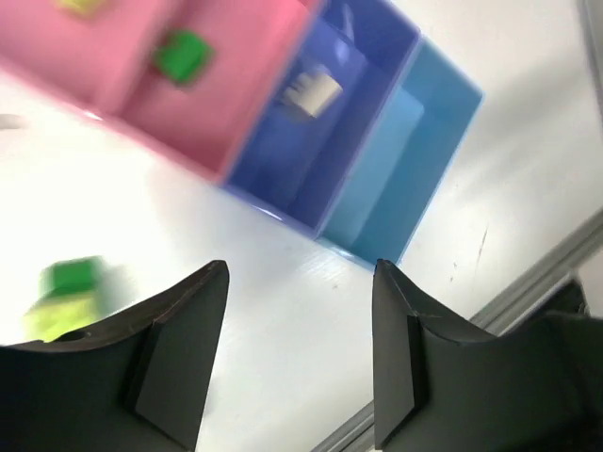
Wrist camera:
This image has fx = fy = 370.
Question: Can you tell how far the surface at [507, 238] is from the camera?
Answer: 0.426 m

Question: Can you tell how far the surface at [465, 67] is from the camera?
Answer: 0.370 m

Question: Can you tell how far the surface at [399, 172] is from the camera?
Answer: 0.341 m

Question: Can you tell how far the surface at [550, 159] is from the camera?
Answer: 0.433 m

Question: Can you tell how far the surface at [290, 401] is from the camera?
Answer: 0.354 m

